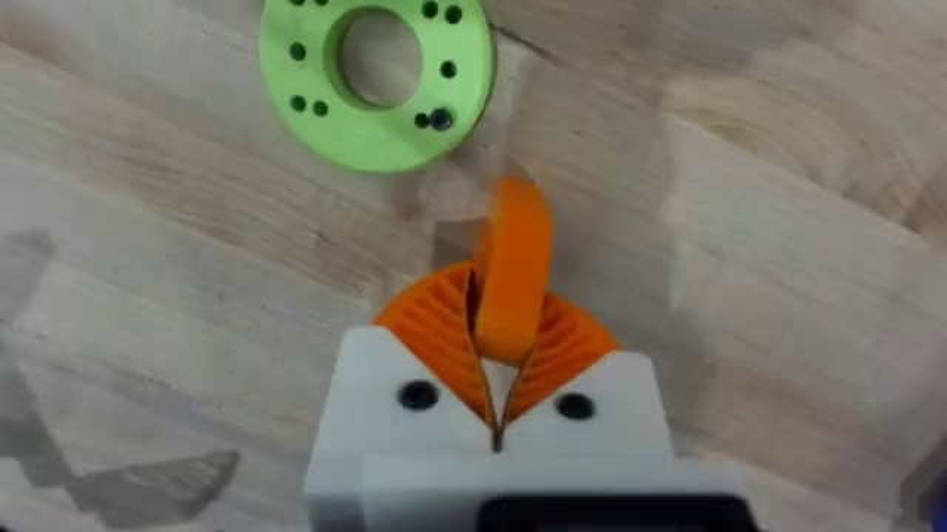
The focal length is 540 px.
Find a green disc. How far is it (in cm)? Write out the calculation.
Position in the image: (370, 138)
Edges: (268, 86), (490, 86)
Size in pixels = 490 − 268 = 222 px
Actual size ≈ 8.5 cm
Depth = focal length × actual size ÷ size in pixels = 540 × 8.5 ÷ 222 = 20.7 cm
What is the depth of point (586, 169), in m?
0.234
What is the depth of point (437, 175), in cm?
23.7
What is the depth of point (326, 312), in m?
0.264
